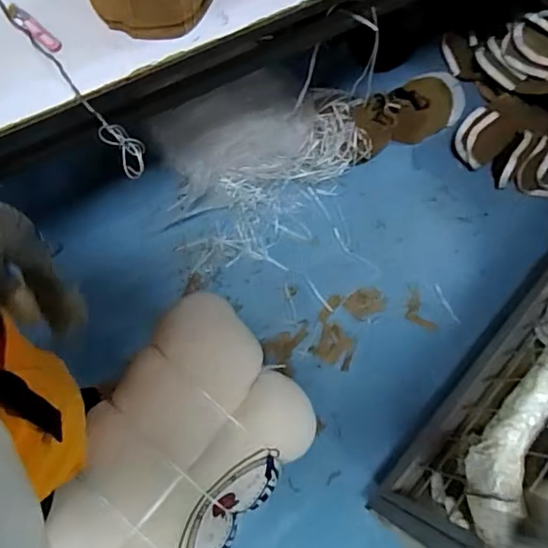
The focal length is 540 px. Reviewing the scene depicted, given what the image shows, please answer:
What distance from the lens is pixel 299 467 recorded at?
4.808 ft

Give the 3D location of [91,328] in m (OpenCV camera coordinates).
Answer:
(-0.517, 0.154, 1.506)

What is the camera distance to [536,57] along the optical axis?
1.587 meters

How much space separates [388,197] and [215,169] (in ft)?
1.718

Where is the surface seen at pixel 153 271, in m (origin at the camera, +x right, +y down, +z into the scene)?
(-0.343, -0.009, 1.513)

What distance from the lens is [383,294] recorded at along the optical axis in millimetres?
1564

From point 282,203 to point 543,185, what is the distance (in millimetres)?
753

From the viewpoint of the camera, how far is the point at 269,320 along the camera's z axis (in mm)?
1499

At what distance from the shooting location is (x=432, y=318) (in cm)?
156.8

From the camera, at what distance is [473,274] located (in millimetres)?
1613

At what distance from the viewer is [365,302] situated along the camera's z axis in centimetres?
155.2

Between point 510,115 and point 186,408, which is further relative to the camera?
point 510,115

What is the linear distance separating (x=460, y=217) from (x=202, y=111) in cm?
80.8

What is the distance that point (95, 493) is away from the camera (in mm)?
908

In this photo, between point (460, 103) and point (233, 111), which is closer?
point (233, 111)

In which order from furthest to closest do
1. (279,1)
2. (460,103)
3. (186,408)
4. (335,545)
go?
(460,103) → (335,545) → (186,408) → (279,1)

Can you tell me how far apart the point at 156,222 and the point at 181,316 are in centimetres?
61.0

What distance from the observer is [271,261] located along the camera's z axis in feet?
5.054

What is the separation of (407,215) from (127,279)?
0.835 m

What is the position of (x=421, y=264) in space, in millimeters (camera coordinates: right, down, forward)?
(410, -33, 1621)

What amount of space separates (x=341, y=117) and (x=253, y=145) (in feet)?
0.863

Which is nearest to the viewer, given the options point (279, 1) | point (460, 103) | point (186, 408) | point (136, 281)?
point (279, 1)

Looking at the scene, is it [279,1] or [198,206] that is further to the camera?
[198,206]
